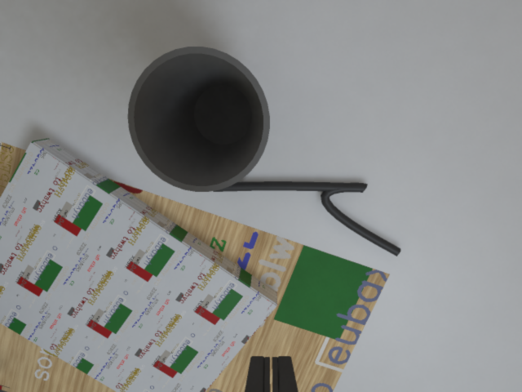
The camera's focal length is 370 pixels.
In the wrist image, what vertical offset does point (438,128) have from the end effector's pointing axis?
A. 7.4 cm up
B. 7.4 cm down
A
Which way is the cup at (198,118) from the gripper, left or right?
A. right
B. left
B
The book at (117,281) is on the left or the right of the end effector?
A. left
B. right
A
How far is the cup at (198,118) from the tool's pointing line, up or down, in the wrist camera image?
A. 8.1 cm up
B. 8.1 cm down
A
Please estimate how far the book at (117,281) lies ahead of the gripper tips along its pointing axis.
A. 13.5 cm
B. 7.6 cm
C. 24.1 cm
A
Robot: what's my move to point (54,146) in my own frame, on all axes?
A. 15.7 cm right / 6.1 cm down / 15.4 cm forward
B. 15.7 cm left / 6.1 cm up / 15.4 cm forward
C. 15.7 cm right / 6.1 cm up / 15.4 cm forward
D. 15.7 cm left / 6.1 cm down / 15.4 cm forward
B
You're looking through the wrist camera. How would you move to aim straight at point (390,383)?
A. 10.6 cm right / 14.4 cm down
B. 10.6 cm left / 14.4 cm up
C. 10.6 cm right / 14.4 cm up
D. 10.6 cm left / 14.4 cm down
A
